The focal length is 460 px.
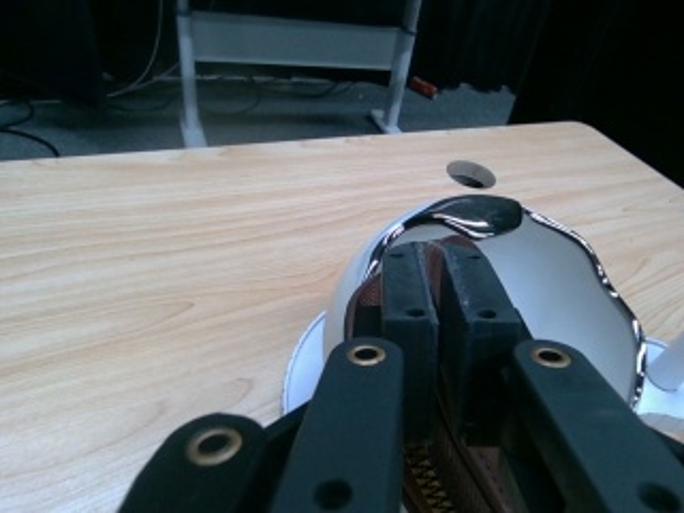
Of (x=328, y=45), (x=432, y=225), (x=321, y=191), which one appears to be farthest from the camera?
(x=328, y=45)

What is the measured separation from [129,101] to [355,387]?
199.0 centimetres

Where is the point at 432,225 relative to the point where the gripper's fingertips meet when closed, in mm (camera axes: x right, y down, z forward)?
(16, -19, 73)

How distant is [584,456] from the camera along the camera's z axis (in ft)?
0.16

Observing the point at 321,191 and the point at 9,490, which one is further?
the point at 321,191

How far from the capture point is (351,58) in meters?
1.69

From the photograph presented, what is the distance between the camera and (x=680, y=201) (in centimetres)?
47.3

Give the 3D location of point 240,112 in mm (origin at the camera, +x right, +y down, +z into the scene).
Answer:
(-389, -559, 1827)

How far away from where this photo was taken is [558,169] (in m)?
0.48

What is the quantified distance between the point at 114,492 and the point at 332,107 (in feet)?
6.31

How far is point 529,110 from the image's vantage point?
141.2 centimetres

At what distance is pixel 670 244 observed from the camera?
406 mm

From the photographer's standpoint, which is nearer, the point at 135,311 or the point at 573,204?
the point at 135,311

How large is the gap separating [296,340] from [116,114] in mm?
1723

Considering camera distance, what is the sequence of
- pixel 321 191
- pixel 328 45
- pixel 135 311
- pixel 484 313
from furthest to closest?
pixel 328 45, pixel 321 191, pixel 135 311, pixel 484 313

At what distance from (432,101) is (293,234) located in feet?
6.68

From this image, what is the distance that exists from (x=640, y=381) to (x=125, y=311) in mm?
266

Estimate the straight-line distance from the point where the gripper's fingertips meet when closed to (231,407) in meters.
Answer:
0.17

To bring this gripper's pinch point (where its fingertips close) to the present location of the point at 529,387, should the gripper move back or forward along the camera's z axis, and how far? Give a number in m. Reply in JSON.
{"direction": "back", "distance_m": 0.048}

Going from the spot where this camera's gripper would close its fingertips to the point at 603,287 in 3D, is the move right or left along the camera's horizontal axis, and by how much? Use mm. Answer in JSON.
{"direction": "right", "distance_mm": 102}

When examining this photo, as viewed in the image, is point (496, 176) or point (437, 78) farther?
point (437, 78)

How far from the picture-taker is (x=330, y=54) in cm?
165.6

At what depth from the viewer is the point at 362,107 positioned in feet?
6.66

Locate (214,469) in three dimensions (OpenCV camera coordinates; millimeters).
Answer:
(-14, 24, 54)

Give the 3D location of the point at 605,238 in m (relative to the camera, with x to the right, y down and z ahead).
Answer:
(0.239, -0.017, 0.398)

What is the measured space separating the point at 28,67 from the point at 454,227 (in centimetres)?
166.1

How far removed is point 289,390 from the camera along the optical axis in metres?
0.23
